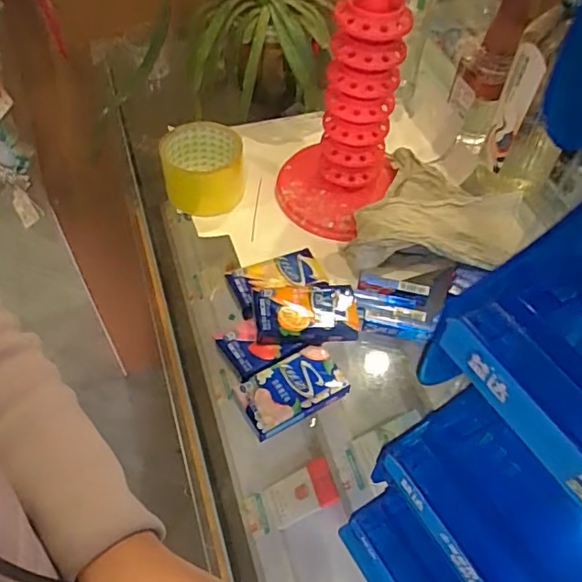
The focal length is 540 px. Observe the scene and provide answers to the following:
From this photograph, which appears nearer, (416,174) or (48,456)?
(48,456)

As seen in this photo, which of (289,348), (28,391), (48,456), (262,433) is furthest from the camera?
(289,348)

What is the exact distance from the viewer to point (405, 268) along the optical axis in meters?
0.570

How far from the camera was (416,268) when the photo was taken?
56.8 centimetres

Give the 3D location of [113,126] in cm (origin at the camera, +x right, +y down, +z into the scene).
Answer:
(-24.2, -21.8, 76.1)

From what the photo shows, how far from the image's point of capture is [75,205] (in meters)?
1.088

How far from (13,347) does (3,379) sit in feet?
0.089

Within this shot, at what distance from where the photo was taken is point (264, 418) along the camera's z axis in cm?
44.0

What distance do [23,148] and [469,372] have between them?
2.701ft

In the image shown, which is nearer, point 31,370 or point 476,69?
point 31,370

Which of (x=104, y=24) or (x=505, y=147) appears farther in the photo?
(x=104, y=24)

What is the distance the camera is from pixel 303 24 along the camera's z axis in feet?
2.254

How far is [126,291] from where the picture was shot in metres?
1.283

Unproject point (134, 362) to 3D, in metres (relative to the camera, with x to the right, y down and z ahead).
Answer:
(-0.412, 0.195, 1.393)

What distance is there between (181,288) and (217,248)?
0.103m

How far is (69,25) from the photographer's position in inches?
35.01

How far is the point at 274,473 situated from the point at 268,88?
0.518 m

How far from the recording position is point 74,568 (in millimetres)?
267

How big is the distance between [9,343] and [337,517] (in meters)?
0.442

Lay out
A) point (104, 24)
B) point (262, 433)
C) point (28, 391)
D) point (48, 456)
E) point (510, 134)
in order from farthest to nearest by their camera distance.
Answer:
point (104, 24) → point (510, 134) → point (262, 433) → point (28, 391) → point (48, 456)

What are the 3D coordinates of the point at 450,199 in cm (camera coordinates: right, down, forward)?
(17.8, -9.8, 61.7)

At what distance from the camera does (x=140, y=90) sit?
80.5cm

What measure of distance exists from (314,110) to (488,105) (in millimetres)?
210
